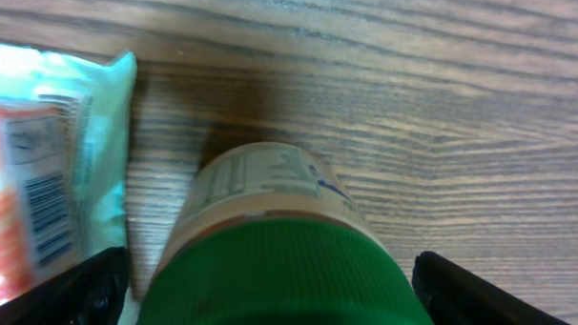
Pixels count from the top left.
Measured from the fingertips, the orange package at pixel (23, 252) is 6.6 centimetres away.
Projected onto the approach axis, the distance from the fingertips to the teal packet at pixel (25, 73) comes to 2.9 centimetres.
With respect to the gripper tips, the lateral displacement of the teal packet at pixel (25, 73) is 8.1 centimetres to the left.
The side-to-side move that centers the gripper on the barcode at pixel (44, 188) is 6.1 centimetres to the left.
The vertical component of the teal packet at pixel (25, 73)'s offset from the gripper axis, in the wrist image, is 5.3 centimetres up.
